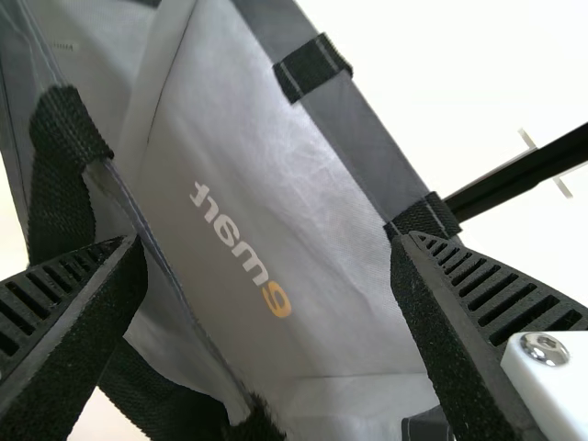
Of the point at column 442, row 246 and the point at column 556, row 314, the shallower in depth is the point at column 556, row 314.
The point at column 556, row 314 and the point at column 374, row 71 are 0.526 m apart.
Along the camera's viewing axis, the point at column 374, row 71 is 0.535 m out.
